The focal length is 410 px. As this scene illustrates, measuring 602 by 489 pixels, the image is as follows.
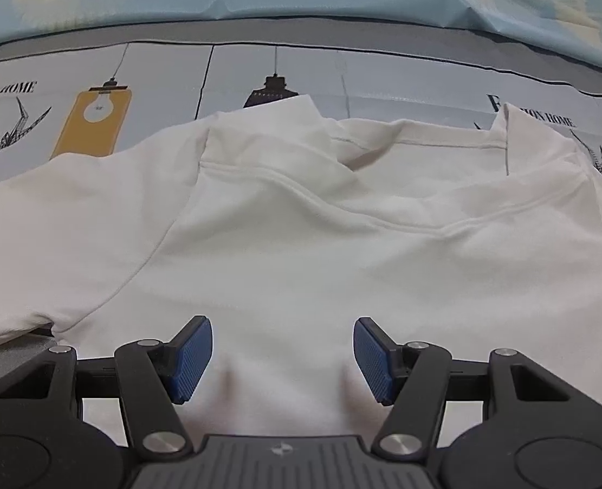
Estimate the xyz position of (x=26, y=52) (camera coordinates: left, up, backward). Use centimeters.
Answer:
(34.5, 24.0, -37.8)

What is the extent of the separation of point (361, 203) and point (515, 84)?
309 millimetres

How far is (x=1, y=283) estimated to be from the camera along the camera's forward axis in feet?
0.787

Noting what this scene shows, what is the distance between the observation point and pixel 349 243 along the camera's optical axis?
0.270 meters

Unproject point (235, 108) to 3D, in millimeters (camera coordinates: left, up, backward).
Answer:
(59, 123, -349)

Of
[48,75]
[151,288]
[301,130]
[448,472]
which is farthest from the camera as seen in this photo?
[48,75]

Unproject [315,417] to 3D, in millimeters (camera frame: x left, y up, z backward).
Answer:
(-9, -101, -220)

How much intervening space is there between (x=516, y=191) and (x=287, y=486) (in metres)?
0.338

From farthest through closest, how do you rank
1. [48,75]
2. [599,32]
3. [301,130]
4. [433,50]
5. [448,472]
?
[599,32] > [433,50] > [48,75] > [301,130] > [448,472]

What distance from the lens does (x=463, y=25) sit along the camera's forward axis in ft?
1.504

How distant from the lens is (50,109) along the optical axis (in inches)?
13.00

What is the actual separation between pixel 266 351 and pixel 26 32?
1.658ft

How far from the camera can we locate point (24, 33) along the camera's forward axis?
385 mm

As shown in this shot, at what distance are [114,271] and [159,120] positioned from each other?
15.1 cm

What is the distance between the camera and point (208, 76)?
0.369 metres

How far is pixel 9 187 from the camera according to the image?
280 mm

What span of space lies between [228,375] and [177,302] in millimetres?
57

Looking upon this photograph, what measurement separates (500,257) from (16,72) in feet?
1.762

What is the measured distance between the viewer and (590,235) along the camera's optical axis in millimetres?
294

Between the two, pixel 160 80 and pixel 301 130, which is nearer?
pixel 301 130

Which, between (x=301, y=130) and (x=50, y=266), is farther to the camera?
(x=301, y=130)

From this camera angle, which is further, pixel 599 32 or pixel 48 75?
pixel 599 32

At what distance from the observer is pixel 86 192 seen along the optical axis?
28.6cm
